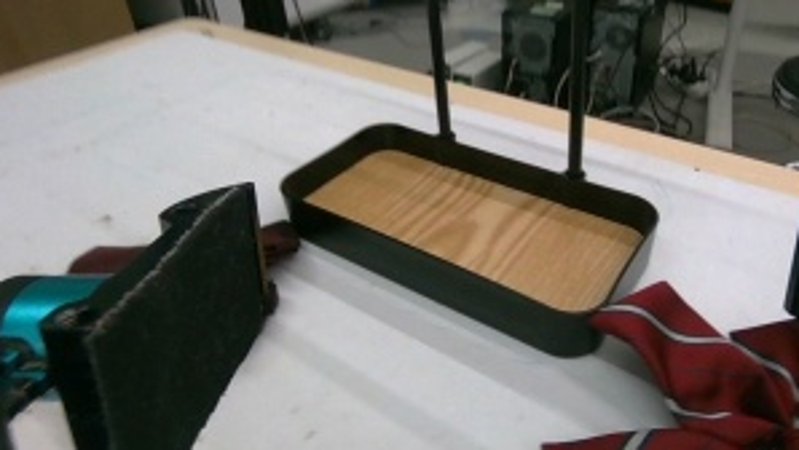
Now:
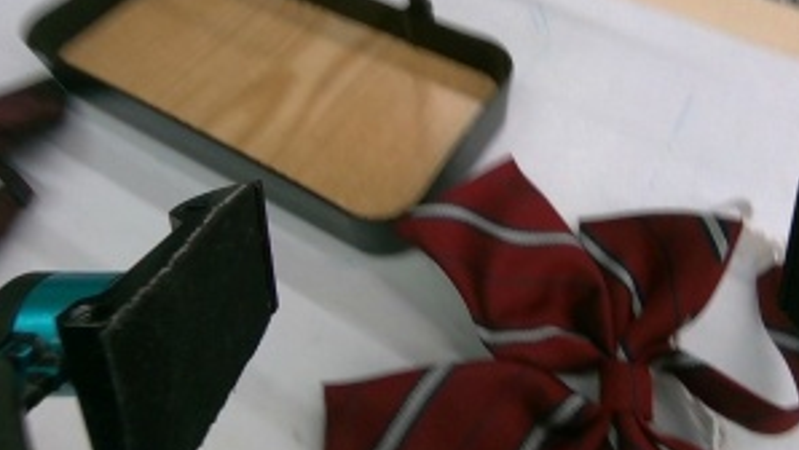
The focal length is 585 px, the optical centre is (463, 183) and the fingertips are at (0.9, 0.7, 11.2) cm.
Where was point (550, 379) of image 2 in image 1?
out of view
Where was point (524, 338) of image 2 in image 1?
[705, 416]
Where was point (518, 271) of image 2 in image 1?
[691, 362]
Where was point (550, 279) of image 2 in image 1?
[719, 371]
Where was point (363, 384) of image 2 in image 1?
[578, 443]
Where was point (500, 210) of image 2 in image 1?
[666, 316]
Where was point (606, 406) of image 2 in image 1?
out of view
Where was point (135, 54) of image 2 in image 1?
[350, 208]
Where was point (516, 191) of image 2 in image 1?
[675, 304]
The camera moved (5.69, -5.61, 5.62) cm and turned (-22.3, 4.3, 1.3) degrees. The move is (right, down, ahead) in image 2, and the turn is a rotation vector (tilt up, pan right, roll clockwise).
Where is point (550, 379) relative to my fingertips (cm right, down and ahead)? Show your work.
Match in image 1: out of view, so can't triangulate
Depth by eye ≈ 18.6 cm
Right of the camera = (x − centre x) × depth ÷ focal length = (550 − 463) × 18.6 ÷ 585 = 2.8 cm
Down from the camera = (y − centre y) × depth ÷ focal length = (379 − 183) × 18.6 ÷ 585 = 6.2 cm
From the fingertips = (right, down, depth) − fingertips = (2.8, 6.2, 18.6) − (0.9, 0.7, 11.2) = (1.9, 5.5, 7.4) cm
Between the fingers? no
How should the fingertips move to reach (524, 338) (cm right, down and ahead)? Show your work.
Match in image 1: (705, 416)
Lens distortion: small
Corrected for the turn = (705, 416) rotated by (22.3, -4.3, -1.3) degrees = (642, 170)
Shift in y = 170 − 338 = -168 px
Pixels from centre = 170 − 183 = -13 px
Depth = (focal length × move down − pixels from centre × move ahead) ÷ shift = (585 × (-5.61) − (-13) × 5.62) ÷ (-168) = (-3281.85 − (-73.06)) ÷ (-168) = -3208.79 ÷ (-168) = 19.1 cm
Right of the camera = (x − centre x) × depth ÷ focal length = (524 − 463) × 19.1 ÷ 585 = 2.0 cm
Down from the camera = (y − centre y) × depth ÷ focal length = (338 − 183) × 19.1 ÷ 585 = 5.1 cm
From the fingertips = (right, down, depth) − fingertips = (2.0, 5.1, 19.1) − (0.9, 0.7, 11.2) = (1.1, 4.4, 7.9) cm
Between the fingers? no
